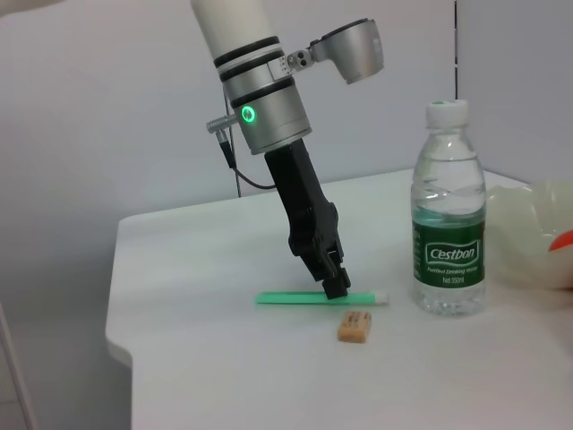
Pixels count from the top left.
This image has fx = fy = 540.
Quick one: is the eraser seen at (356, 325) under 1 cm wide? True or false?
false
Quick one: is the bottle seen at (448, 215) under 10 cm wide? True or false?
true
Which is the more distant of the knife seen at (286, 297) and the eraser seen at (356, 325)? Tell me briefly.
My answer is the knife.
From end to end, how long is the bottle seen at (448, 215), in centimeters? Roughly is fine. Tell me briefly.
Estimated 18 cm.
Depth to the bottle seen at (448, 215), please. Report lengths in centimeters. Roughly is fine. Tell me briefly.
It's roughly 44 cm from the lens.
